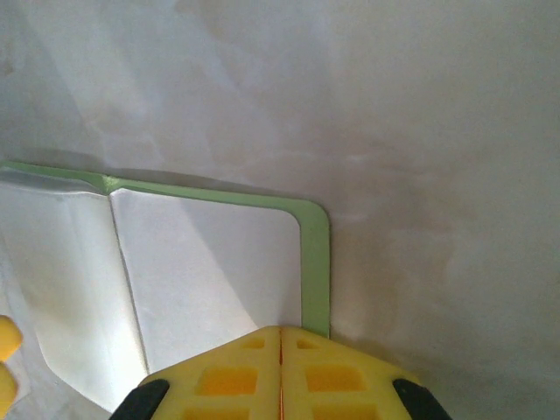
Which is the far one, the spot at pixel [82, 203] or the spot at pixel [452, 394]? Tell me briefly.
Looks like the spot at pixel [82, 203].
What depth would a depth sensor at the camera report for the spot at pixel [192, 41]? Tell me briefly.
I'd say 3.2 inches.
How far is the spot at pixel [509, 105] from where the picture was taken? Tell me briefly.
It's roughly 2.1 inches from the lens.
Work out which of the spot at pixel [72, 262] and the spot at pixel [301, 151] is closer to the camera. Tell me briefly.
The spot at pixel [301, 151] is in front.
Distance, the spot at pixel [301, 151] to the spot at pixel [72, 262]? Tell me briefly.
It's about 4.1 inches.
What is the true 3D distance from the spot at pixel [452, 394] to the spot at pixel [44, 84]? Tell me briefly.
Estimated: 6.0 inches.
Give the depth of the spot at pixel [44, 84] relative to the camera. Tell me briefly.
Roughly 4.7 inches from the viewpoint.
